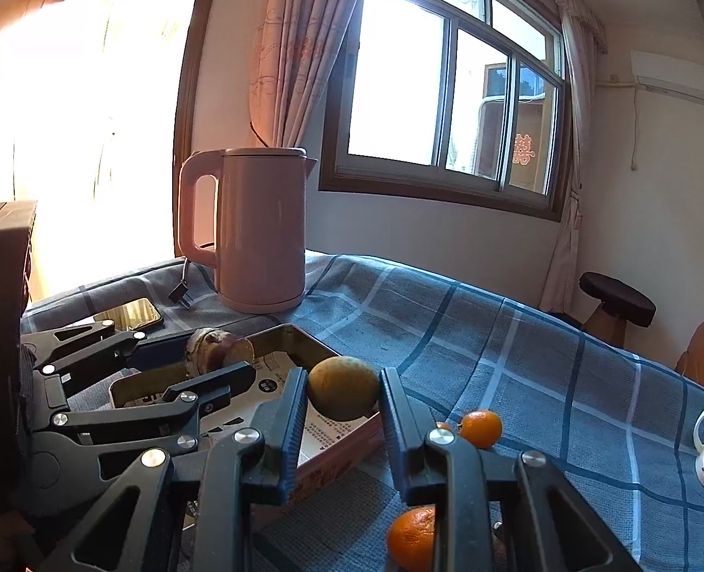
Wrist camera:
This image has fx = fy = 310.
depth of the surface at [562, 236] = 192.9 cm.
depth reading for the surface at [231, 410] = 25.3 cm.
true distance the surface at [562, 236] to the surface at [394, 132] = 154.6 cm.
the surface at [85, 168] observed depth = 76.9 cm.
